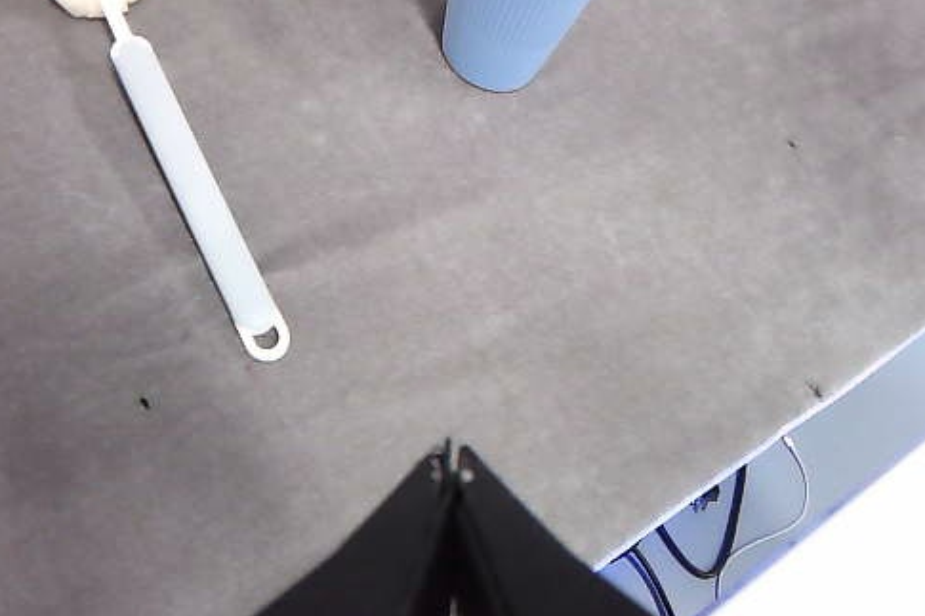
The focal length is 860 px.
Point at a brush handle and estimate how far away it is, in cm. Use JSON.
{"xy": [176, 147], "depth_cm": 38.3}
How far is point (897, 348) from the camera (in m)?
0.463
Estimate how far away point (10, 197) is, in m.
0.376
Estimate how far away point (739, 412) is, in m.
0.421
